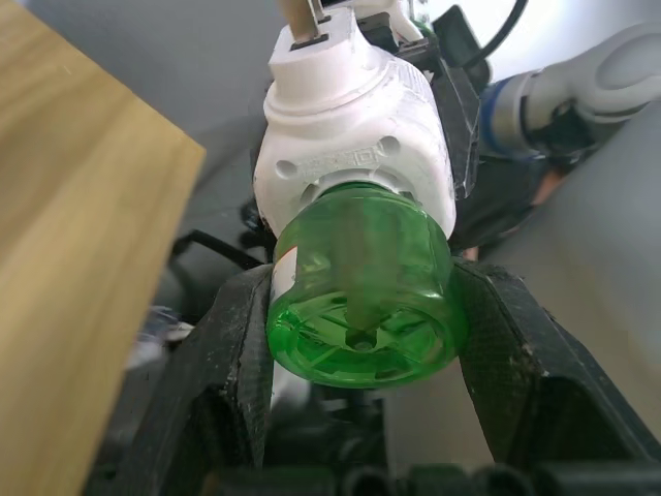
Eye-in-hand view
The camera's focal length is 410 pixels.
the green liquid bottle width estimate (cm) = 3
